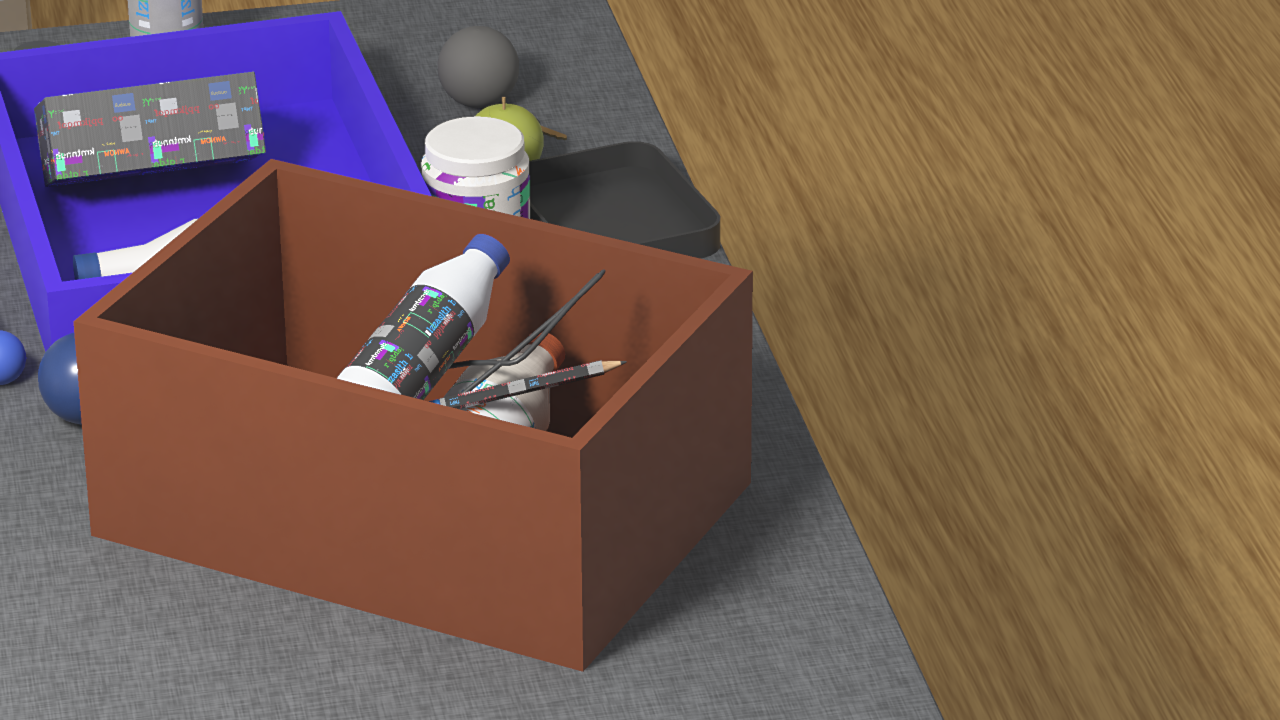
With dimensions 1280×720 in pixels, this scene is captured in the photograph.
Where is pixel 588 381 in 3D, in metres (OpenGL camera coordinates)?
(-0.036, -0.015, -3.044)

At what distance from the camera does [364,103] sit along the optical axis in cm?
340.0

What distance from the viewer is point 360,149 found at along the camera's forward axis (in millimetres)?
3448

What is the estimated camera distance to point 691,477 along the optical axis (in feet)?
9.615

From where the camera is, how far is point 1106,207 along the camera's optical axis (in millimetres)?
5017

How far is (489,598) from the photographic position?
111.84 inches

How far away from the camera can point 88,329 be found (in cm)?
289.1

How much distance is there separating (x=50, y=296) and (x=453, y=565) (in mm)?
452

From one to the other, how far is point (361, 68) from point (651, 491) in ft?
2.245

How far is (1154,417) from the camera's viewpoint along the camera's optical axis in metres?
4.609

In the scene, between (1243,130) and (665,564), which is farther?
(1243,130)

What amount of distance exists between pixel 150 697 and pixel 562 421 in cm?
40.9

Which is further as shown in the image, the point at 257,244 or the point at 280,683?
the point at 257,244

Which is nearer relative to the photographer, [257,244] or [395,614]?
[395,614]

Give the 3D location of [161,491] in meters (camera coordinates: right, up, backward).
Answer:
(-0.324, -0.089, -2.930)

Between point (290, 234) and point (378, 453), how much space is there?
32.7cm

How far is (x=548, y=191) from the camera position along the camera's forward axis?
340.5cm
